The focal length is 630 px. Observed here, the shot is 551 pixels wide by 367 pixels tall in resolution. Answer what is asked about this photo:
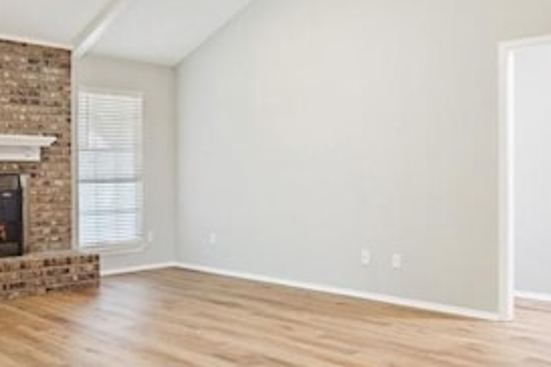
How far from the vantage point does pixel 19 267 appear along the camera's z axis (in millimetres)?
5484

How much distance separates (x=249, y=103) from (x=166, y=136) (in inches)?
51.9

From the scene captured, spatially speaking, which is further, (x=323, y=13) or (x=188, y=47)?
(x=188, y=47)

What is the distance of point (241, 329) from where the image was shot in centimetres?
455

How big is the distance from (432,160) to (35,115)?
3.87 m

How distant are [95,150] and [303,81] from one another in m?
2.43

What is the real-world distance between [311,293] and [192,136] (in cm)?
255

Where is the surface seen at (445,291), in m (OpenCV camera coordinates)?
(1.34, 0.88, 5.36)

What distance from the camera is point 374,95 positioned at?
580 centimetres

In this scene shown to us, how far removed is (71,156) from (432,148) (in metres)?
3.67

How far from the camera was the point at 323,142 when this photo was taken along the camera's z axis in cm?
615

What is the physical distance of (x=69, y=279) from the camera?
5.89 metres

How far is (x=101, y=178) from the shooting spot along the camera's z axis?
6.93 metres

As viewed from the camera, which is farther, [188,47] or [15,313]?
[188,47]

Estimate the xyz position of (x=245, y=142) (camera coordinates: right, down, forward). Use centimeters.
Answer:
(-35, -45, 684)

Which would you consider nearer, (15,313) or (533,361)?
(533,361)

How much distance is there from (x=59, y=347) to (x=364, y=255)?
9.67 ft

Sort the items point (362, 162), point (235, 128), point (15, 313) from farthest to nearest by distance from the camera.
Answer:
point (235, 128)
point (362, 162)
point (15, 313)

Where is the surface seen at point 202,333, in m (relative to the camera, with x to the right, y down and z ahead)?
(-0.53, 1.06, 4.40)

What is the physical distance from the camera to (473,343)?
438 cm

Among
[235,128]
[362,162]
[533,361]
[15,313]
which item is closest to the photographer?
[533,361]

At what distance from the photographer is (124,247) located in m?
7.10

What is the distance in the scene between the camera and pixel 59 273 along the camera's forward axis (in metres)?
5.81
